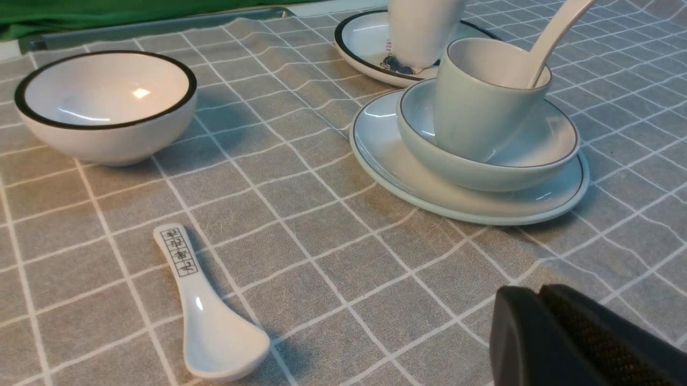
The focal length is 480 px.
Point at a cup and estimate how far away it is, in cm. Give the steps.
Position in the image: (485, 110)
Opposite edges: (436, 84), (531, 115)
Size in pixels = √((531 - 436)² + (115 - 84)²) = 100 px
Physical size ≈ 6.6 cm
Depth = focal length × physical size / size in pixels = 480 × 6.6 / 100 = 31.7 cm
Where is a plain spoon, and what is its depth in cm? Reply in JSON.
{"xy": [225, 342], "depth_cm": 23.9}
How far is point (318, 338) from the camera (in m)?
0.259
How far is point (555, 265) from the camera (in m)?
0.316
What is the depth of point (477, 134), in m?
0.333
